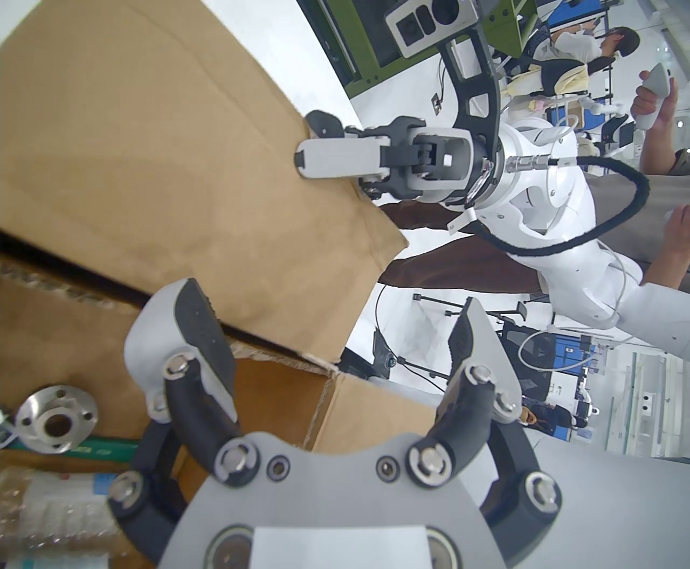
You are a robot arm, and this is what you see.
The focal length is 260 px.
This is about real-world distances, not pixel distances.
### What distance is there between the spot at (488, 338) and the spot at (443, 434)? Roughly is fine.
5 cm

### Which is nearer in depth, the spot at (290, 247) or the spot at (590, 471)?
the spot at (290, 247)

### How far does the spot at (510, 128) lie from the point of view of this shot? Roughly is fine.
21 cm

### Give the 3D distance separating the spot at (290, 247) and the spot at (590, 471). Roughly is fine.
53 cm

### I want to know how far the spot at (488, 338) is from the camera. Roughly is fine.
10 cm

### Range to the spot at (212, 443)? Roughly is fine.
6 cm

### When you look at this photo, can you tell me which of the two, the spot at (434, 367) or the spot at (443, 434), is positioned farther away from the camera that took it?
the spot at (434, 367)

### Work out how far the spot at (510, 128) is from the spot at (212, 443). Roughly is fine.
29 cm

